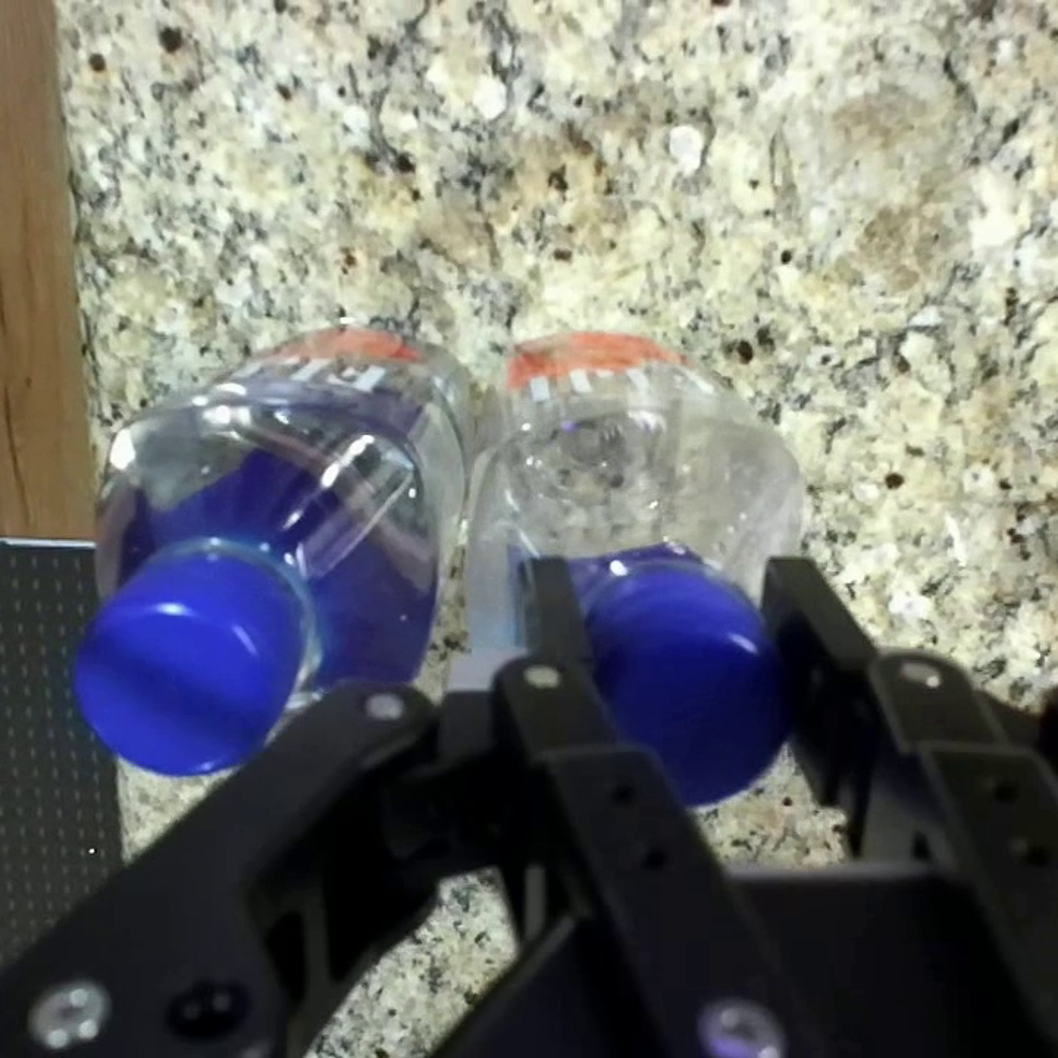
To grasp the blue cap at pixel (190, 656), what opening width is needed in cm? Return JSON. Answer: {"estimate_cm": 3.1}
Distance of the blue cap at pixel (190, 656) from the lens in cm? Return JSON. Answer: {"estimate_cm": 15.0}
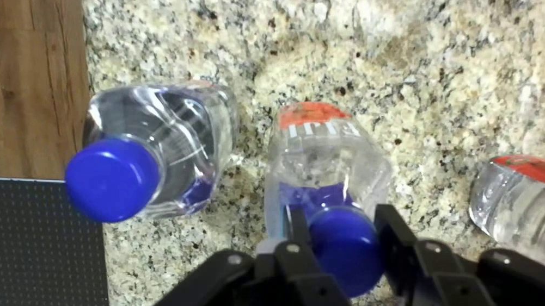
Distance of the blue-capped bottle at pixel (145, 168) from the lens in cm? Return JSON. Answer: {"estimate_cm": 14.8}
